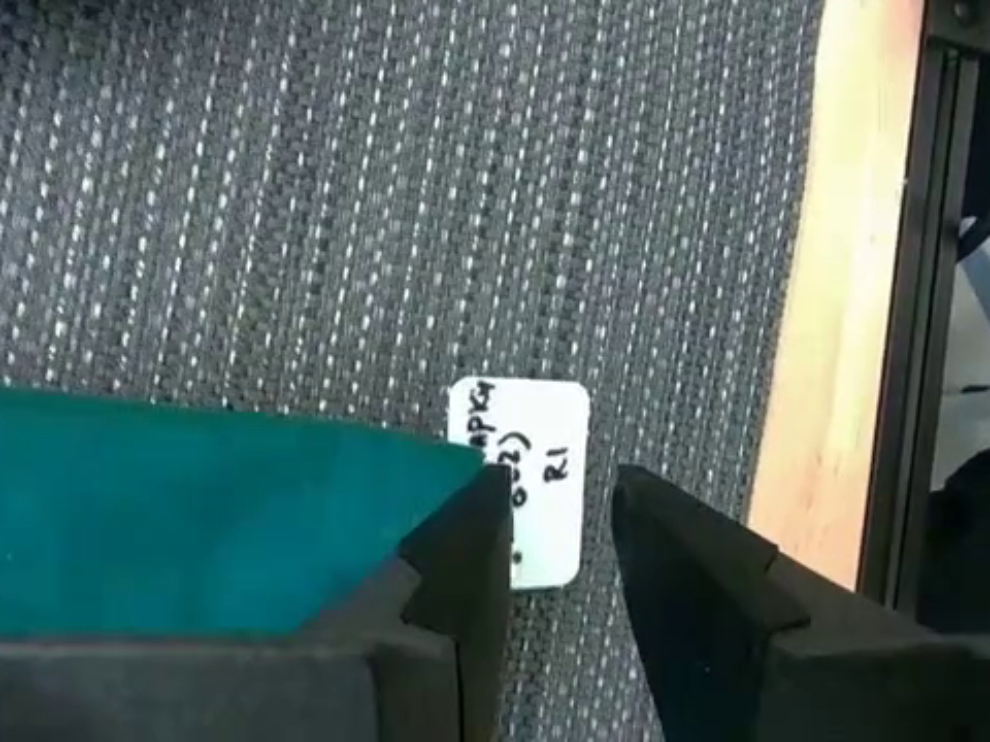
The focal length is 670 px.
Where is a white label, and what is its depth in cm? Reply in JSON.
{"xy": [526, 475], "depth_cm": 17.0}
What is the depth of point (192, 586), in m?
0.14
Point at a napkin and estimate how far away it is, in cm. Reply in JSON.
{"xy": [106, 514], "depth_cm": 13.0}
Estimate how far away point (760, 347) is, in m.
0.19
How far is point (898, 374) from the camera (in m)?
0.20
